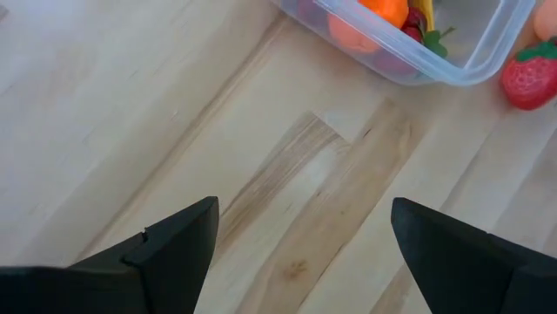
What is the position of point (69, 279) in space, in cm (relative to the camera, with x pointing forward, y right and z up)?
(4.1, -3.1, -1.7)

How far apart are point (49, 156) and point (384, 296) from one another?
0.260 metres

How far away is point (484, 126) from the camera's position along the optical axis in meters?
0.232

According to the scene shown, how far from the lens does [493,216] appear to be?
22.9cm

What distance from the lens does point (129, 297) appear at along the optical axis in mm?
54

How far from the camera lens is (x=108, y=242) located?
192mm

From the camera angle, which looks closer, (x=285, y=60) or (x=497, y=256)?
(x=497, y=256)

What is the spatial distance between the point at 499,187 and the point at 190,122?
253 millimetres

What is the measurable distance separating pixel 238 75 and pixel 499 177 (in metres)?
0.228

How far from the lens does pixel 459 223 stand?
0.082 meters

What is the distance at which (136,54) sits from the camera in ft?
0.649

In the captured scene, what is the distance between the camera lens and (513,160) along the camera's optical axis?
0.769 ft

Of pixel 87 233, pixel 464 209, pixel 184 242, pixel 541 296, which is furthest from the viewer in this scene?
pixel 464 209

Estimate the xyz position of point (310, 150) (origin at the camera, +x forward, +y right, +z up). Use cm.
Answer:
(21.1, 2.2, 0.8)

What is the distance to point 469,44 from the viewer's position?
0.234 meters

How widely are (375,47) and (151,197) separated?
0.593ft

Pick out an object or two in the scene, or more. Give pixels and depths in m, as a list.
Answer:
- box (487, 52): 0.163 m

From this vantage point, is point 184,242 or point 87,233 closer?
point 184,242
